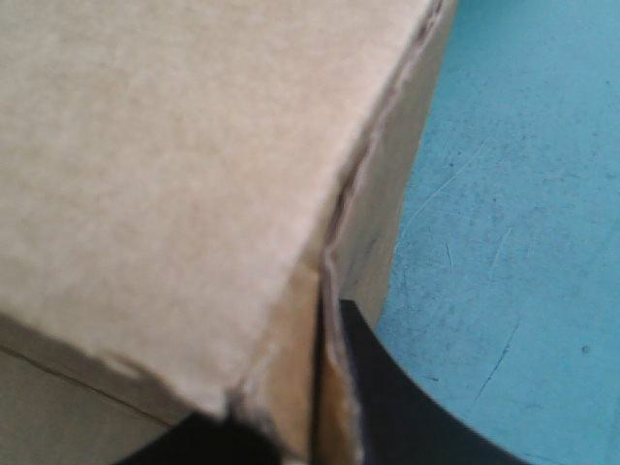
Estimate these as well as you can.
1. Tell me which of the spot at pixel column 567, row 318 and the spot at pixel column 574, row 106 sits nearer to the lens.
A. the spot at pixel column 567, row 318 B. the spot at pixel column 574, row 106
A
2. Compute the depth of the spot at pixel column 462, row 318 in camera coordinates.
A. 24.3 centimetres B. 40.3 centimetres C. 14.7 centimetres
A
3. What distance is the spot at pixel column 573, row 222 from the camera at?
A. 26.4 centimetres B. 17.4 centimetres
A
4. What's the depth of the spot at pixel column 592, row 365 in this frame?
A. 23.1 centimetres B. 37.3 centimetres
A
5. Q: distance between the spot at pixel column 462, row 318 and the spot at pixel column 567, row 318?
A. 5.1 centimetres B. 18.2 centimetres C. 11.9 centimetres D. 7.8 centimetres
A
